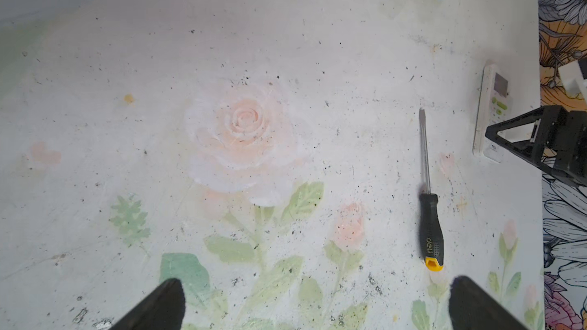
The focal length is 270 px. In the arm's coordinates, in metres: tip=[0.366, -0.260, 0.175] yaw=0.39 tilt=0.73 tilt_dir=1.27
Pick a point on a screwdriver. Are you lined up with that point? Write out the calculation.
Screwdriver: at (430, 233)
Spot straight below the gripper: (223, 216)
Error right in the image: about 0.246 m
Error up in the image: about -0.043 m
Image right, in the arm's axes = (cos(yaw), sin(yaw)) = (cos(0.39), sin(0.39)) = (0.925, 0.380)
Image up, in the arm's axes = (-sin(yaw), cos(yaw)) = (-0.380, 0.925)
Move = error right * image right + error up * image up = 0.246 * (0.925, 0.380) + (-0.043) * (-0.380, 0.925) = (0.244, 0.054) m
New position = tip + move = (0.366, -0.260) + (0.244, 0.054) = (0.610, -0.206) m
Length of the move = sqrt(0.244^2 + 0.054^2) = 0.250 m
Lined up (within 0.02 m)? 0.250 >= 0.02, so no
